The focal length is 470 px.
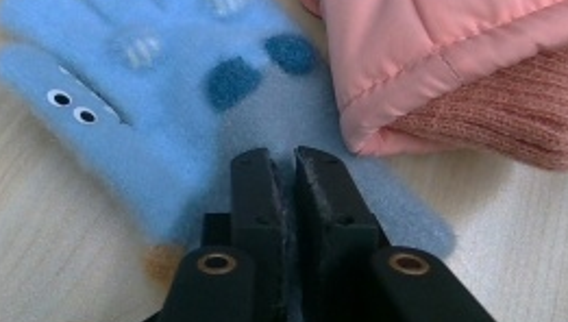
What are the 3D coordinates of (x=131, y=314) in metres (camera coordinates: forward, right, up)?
(0.105, -0.035, -0.035)

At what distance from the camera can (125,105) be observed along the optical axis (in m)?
0.100

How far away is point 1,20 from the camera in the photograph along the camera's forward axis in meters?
0.125

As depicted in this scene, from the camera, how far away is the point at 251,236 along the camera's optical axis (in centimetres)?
7.5

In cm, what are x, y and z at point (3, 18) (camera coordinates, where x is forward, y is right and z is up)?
(12.3, -7.8, 3.9)

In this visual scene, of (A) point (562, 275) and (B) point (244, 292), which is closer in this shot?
(B) point (244, 292)

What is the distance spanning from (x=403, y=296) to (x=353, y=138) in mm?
39

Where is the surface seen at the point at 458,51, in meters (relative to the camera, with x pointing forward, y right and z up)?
(0.095, 0.034, 0.021)

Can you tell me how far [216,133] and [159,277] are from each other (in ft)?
0.108

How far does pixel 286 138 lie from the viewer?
103 mm

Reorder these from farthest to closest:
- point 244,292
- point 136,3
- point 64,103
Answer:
point 136,3 → point 64,103 → point 244,292

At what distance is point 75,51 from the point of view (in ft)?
0.349

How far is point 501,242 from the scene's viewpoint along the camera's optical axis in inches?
4.92

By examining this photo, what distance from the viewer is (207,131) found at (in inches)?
3.93

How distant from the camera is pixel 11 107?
0.390 feet

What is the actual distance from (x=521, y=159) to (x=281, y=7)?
0.236ft

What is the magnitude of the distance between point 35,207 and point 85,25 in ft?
0.153

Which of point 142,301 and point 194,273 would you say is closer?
point 194,273

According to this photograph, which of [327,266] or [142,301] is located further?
[142,301]

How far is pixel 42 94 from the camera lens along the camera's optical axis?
0.095m

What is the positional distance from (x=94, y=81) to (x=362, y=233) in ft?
0.223

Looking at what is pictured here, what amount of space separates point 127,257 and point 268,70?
0.054m

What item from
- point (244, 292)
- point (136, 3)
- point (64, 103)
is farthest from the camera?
point (136, 3)
